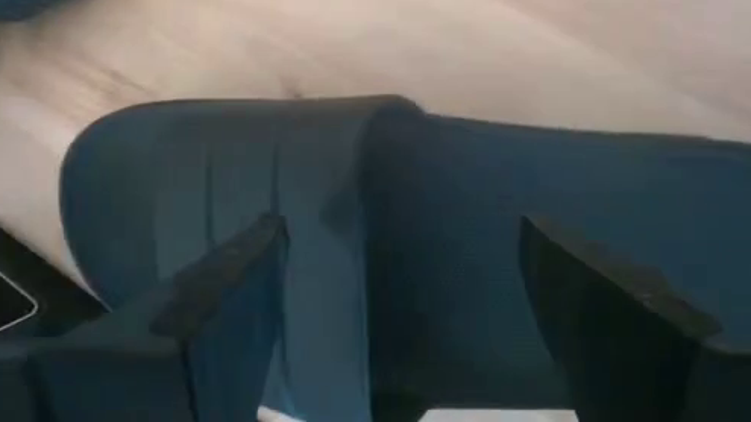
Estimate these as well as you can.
Before grasping the footbed at [671, 196], should you move the gripper right? True or false? -> true
how far do the fingers have to go forward to get to the footbed at [671, 196]
No need to be exact. -> 4 cm
